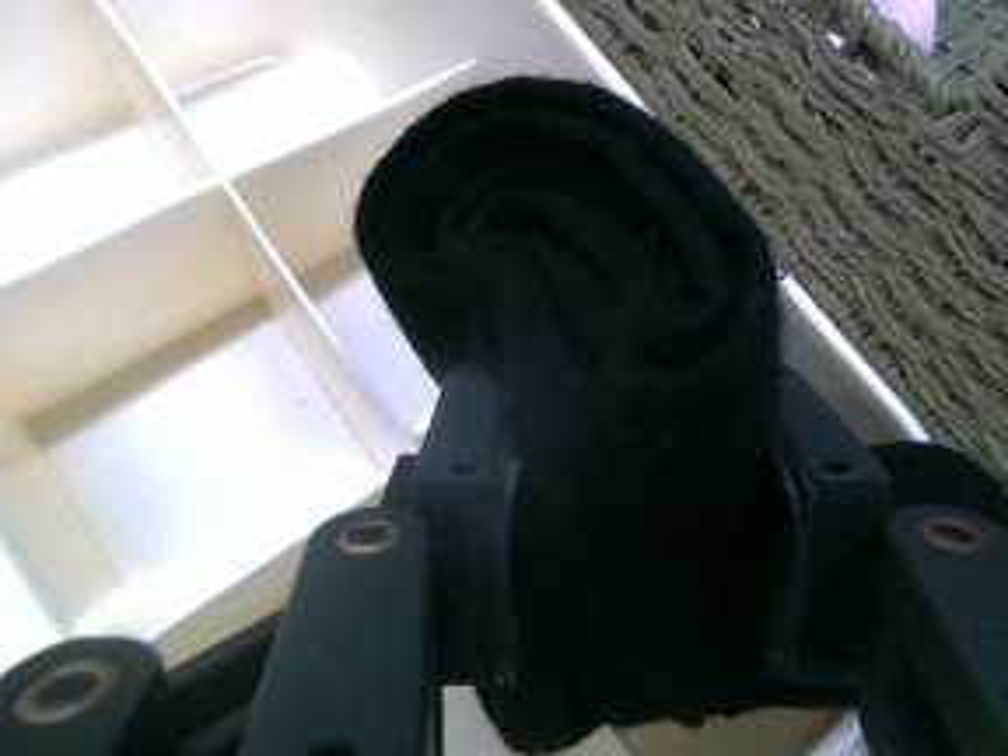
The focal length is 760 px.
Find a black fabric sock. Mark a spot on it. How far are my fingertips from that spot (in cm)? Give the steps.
Where the fingertips would meet: pixel (611, 414), depth ≈ 11.4 cm
Black fabric sock: pixel (565, 250), depth ≈ 8.9 cm
Ahead = object depth − fingertip depth = 8.9 − 11.4 = -2.5 cm
Right of the fingertips ≈ -0.7 cm
Down from the fingertips ≈ -2.1 cm
Distance = √(ahead² + right² + down²) = √((-2.5)² + (-0.7)² + (-2.1)²) = 3.3 cm
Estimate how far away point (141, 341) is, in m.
0.163
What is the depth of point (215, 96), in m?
0.195
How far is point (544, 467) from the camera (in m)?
0.081
